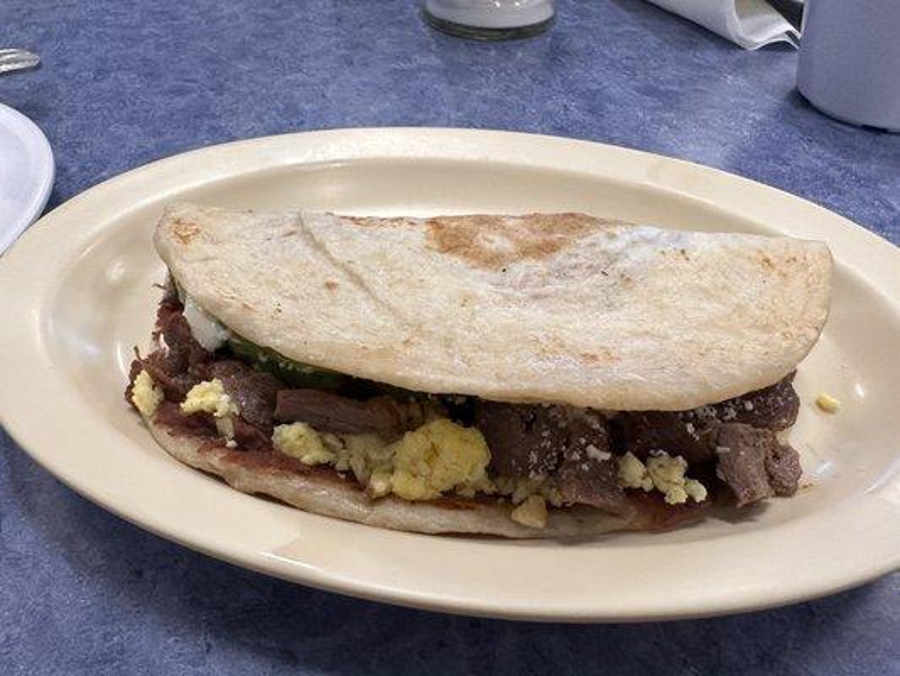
Input: Tell me the distance from the camera to the folded flour tortilla located at [495, 325]. Measure in cm. Roughly is fine.
Output: 40
Input: The spot at pixel [824, 470] or the spot at pixel [146, 210]: which one is farther away from the camera?
Output: spot at pixel [146, 210]
Input: how far away is the spot at pixel [249, 257] from the camera in this shot
Measure in cm. Roughly is fine.
Output: 43
Input: what depth is the spot at pixel [318, 244] at
Measure in cm. Roughly is fine.
Output: 43
